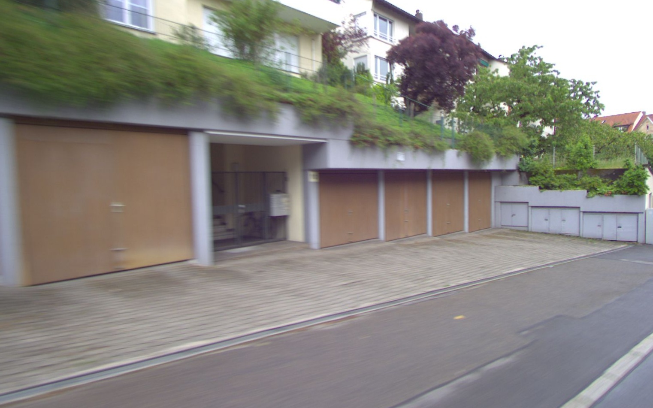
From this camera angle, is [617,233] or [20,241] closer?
[20,241]

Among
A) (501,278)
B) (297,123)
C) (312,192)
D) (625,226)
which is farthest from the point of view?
(625,226)

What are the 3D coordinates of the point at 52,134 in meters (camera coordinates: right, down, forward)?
(-4.12, -1.00, 6.54)

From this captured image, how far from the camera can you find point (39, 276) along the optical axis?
21.1 feet

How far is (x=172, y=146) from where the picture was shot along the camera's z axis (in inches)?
311

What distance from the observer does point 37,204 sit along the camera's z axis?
252 inches

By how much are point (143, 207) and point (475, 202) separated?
1449 centimetres

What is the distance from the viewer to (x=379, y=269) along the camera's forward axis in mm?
8492

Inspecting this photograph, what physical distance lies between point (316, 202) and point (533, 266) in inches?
215

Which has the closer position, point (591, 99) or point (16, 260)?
point (16, 260)

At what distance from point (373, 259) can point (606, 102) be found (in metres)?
19.8

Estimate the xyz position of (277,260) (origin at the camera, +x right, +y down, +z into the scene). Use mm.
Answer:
(-1031, 1159, 9064)

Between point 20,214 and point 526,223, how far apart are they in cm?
1965

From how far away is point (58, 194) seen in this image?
6.60 meters

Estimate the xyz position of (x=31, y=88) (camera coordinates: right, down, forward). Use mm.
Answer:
(-4051, -1526, 5977)

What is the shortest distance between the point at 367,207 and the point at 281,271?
219 inches

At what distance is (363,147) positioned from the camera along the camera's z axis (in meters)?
11.5

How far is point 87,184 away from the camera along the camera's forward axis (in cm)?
688

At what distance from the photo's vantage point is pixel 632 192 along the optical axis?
16.8 meters

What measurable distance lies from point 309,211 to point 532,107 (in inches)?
753

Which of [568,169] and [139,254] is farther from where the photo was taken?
[568,169]

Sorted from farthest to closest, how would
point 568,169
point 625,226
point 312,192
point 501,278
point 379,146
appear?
point 568,169, point 625,226, point 379,146, point 312,192, point 501,278

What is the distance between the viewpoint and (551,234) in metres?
17.8
